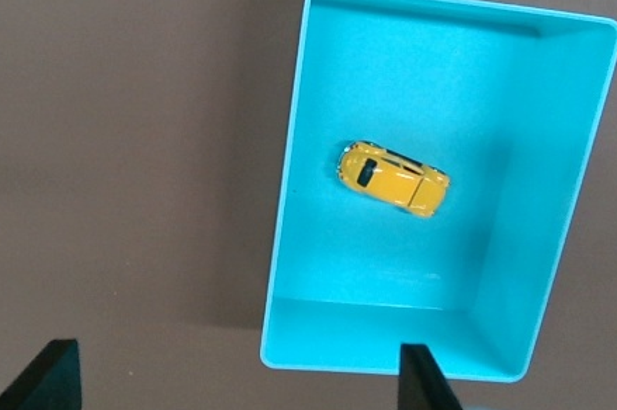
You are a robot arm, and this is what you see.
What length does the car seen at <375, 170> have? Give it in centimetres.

Around 10.5 cm long.

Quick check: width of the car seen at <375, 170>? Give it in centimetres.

4.5 cm

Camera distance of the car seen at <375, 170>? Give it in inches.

The depth is 19.4 in.

